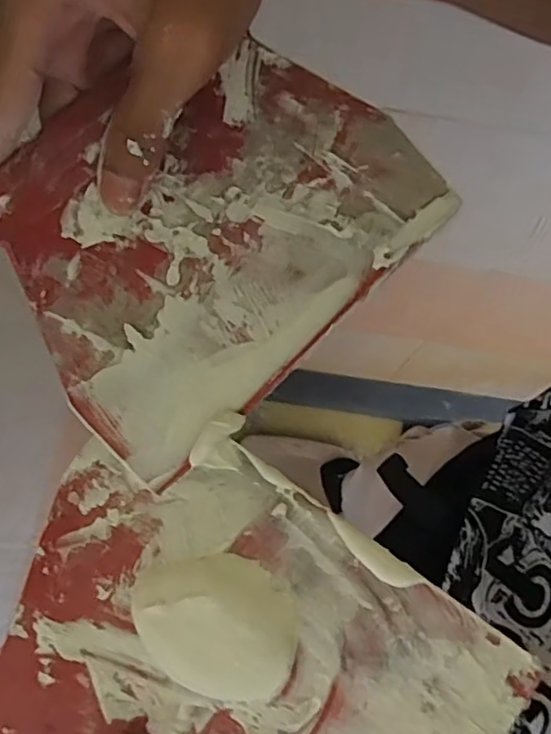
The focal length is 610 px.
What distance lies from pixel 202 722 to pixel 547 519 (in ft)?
0.664

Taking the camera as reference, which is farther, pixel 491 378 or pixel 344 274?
pixel 491 378

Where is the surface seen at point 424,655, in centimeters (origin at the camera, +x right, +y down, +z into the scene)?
(4.9, 9.6, 20.6)

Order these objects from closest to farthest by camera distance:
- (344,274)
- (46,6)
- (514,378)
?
1. (46,6)
2. (344,274)
3. (514,378)

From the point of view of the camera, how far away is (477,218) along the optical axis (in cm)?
67.5

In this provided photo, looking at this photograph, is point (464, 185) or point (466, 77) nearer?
point (466, 77)

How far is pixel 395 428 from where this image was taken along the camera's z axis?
1.541 metres

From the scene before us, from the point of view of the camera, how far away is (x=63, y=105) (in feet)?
0.758

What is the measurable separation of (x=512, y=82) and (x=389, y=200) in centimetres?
31.7

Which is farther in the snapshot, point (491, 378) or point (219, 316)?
point (491, 378)

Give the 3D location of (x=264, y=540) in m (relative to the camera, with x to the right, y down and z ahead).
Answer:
(-0.004, 0.063, 0.221)

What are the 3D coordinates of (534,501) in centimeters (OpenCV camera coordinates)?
(13.8, 7.2, 33.5)

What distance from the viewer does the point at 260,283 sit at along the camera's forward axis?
0.242 meters

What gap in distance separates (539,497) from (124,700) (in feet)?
0.759

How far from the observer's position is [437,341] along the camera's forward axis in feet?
3.386

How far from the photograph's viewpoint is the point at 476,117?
1.747 ft

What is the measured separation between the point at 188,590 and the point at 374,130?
0.195 meters

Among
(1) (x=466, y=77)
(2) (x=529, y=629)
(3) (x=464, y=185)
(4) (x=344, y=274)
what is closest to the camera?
(4) (x=344, y=274)

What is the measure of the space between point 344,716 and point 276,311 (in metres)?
0.145

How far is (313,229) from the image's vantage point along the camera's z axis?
248 millimetres

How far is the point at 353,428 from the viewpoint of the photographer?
1.514 meters

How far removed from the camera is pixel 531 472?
0.357m

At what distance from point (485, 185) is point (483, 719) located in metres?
0.529
